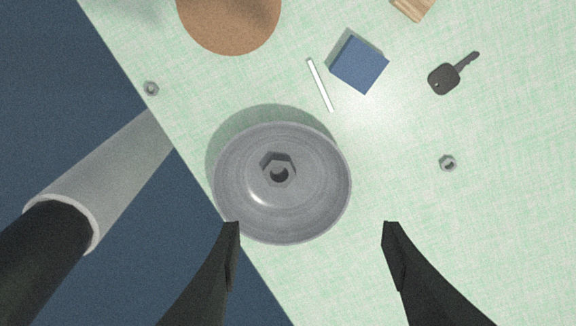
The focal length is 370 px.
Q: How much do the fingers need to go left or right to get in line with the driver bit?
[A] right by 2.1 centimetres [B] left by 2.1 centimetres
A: A
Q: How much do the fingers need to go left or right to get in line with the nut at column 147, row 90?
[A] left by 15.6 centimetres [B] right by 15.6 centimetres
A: A
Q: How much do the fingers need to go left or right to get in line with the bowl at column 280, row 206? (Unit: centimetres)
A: Left by 2.0 centimetres.
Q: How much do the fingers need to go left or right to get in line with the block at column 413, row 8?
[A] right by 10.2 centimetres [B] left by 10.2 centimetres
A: A
